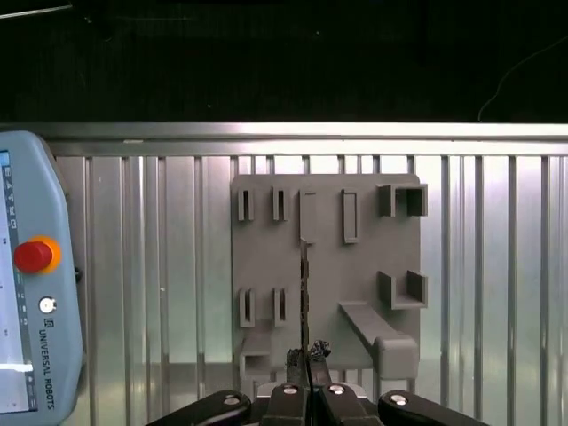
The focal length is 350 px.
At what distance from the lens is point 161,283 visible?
0.387 metres

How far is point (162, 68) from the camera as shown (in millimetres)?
1159

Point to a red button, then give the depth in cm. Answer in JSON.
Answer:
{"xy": [35, 256], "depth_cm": 32.1}

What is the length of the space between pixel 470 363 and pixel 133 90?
1.195m

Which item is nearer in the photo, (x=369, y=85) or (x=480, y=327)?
(x=480, y=327)

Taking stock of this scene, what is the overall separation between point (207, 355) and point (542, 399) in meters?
0.394

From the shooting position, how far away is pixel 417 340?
1.289ft

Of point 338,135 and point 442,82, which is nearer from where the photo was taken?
point 338,135

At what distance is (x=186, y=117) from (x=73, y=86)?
386mm

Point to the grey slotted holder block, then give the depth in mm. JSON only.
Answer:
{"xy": [355, 267], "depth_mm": 387}

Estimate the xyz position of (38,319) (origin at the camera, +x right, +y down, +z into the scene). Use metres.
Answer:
(-0.240, 0.100, 0.342)

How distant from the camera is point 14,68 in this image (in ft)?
3.745

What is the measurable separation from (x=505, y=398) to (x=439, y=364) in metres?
0.090

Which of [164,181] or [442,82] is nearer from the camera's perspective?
[164,181]

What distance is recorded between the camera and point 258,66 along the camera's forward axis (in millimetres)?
1174

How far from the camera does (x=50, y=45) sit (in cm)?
114.8

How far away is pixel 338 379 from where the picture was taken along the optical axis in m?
0.399

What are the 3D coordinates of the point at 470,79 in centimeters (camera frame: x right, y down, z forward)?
(65.1, -48.0, 120.7)

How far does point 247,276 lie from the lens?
0.384 meters
